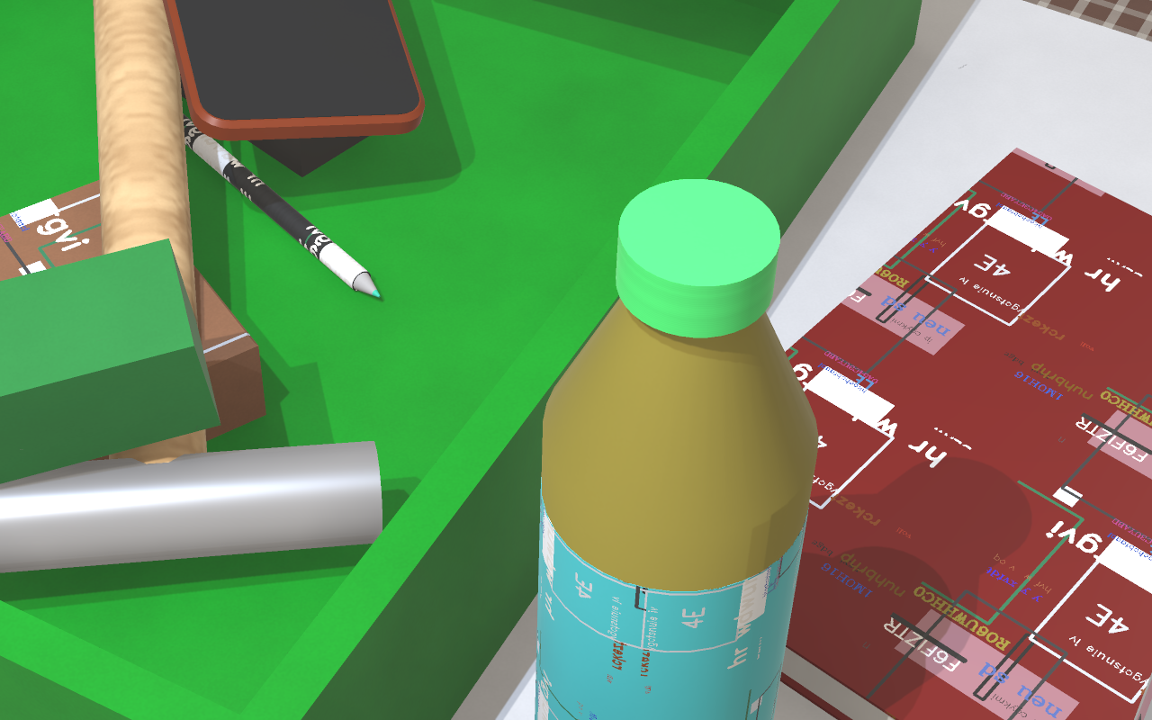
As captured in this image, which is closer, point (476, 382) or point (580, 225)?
point (476, 382)

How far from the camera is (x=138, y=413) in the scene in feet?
1.639

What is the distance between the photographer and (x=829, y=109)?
2.119 feet

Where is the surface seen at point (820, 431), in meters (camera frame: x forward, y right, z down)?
(0.569, 0.067, 0.020)

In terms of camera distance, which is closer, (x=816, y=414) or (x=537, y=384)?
(x=537, y=384)

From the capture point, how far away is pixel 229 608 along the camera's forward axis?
536 millimetres

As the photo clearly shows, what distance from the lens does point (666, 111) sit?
687mm

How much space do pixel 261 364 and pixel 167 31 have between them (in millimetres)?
110

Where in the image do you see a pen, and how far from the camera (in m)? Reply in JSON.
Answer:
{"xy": [279, 210], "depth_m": 0.637}

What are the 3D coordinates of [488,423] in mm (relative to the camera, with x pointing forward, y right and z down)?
(486, -21, 15)

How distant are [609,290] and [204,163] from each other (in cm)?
19.6

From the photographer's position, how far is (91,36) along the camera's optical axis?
707 millimetres

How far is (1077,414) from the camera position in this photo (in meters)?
0.577

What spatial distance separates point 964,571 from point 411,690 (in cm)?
15.1

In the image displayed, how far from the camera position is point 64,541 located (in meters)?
0.510

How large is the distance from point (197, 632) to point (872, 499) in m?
0.181

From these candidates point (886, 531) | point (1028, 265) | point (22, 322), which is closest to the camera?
point (22, 322)

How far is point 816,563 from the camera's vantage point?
1.759ft
